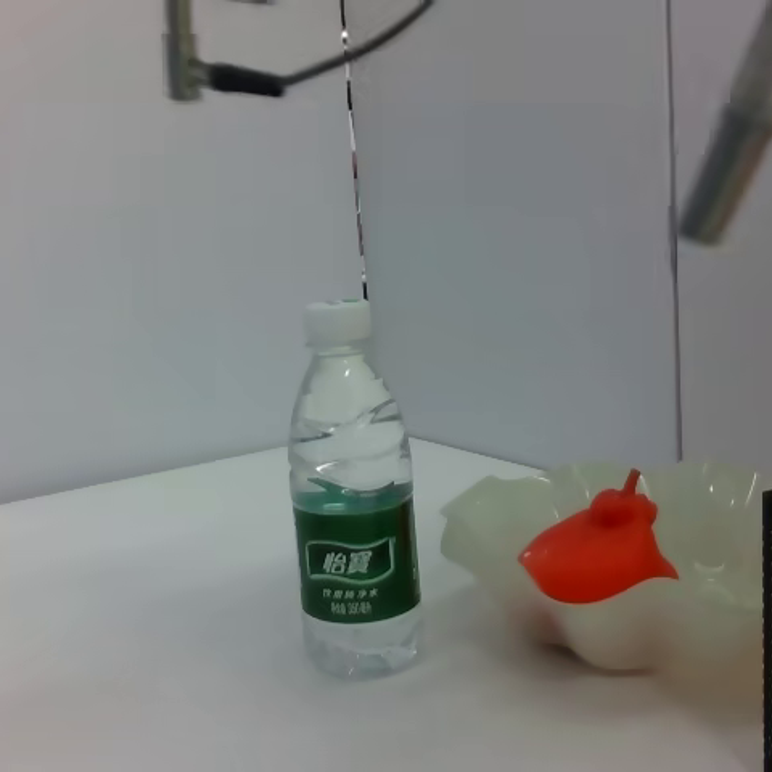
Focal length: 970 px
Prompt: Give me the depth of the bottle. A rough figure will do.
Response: 46 cm

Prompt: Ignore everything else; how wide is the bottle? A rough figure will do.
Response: 6 cm

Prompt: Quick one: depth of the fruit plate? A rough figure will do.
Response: 41 cm

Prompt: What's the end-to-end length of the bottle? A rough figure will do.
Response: 18 cm

